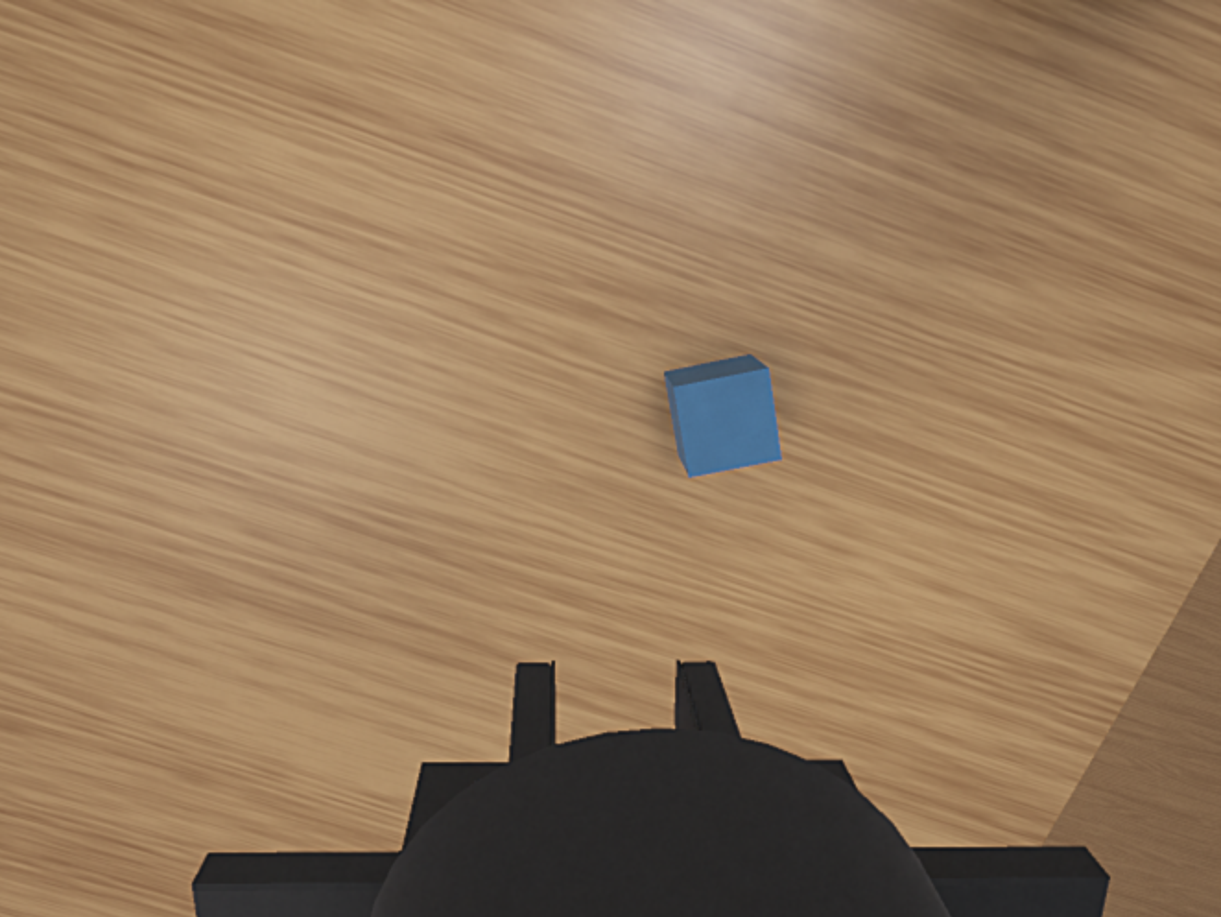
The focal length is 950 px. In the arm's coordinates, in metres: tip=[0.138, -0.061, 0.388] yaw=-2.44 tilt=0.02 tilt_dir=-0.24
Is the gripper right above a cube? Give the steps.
Cube: at (723, 416)
Going straight down, the gripper lands at: (579, 370)
Offset right in the picture ≈ 0.066 m
Offset up in the picture ≈ -0.014 m
Picture right, in the arm's axes = (cos(yaw), sin(yaw)) = (cos(-2.44), sin(-2.44)) = (-0.764, -0.645)
Picture up, in the arm's axes = (-sin(yaw), cos(yaw)) = (0.645, -0.764)
Move = offset right * picture right + offset up * picture up = 0.066 * (-0.764, -0.645) + (-0.014) * (0.645, -0.764) = (-0.059, -0.032) m
New position = tip + move = (0.138, -0.061) + (-0.059, -0.032) = (0.079, -0.093) m
Distance to move = sqrt((-0.059)^2 + (-0.032)^2) = 0.067 m
Lined up (within 0.02 m)? 0.067 >= 0.02, so no
